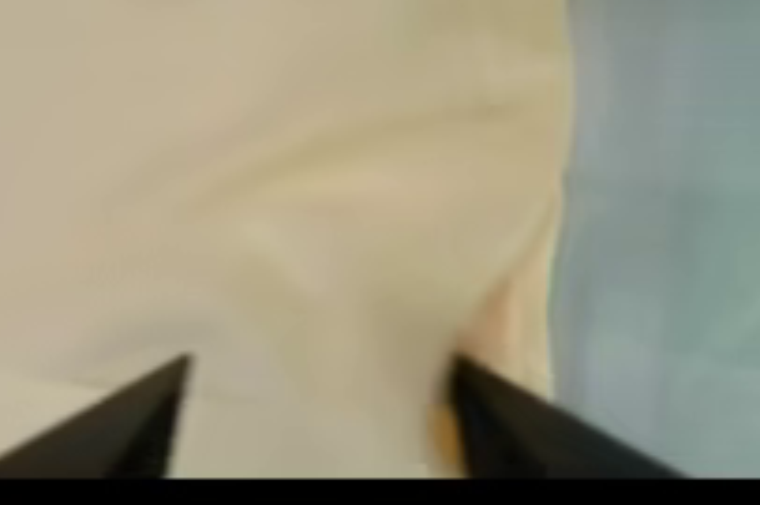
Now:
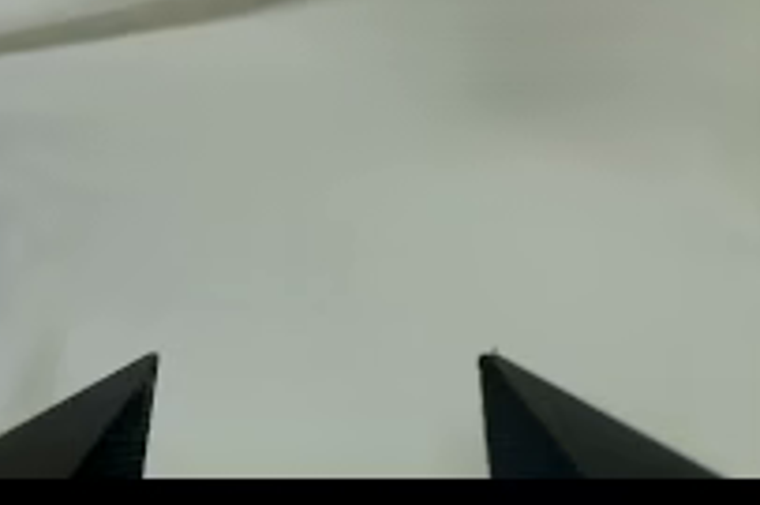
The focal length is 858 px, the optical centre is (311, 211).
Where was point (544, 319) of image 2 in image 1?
out of view
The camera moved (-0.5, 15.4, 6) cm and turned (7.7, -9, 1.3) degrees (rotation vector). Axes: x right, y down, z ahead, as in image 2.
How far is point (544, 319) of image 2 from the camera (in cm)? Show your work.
In image 1: out of view, so can't triangulate
Estimated depth ≈ 22.7 cm
